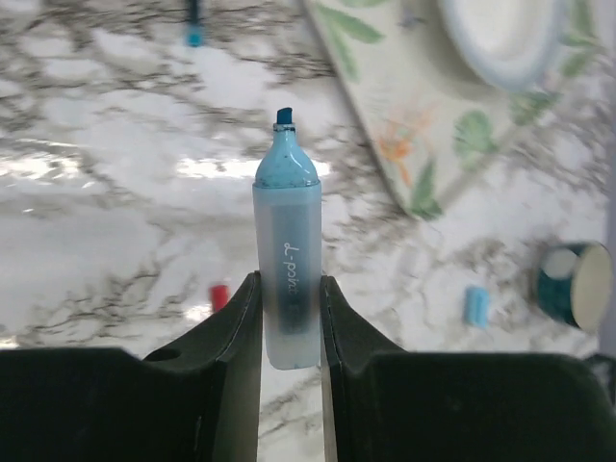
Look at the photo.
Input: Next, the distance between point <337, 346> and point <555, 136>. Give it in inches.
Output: 22.7
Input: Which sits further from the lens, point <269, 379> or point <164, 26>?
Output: point <269, 379>
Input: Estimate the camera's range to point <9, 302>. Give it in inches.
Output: 8.4
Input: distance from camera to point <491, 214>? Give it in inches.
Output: 17.8
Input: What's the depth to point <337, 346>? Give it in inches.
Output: 3.1
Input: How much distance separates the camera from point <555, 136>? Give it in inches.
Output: 20.4
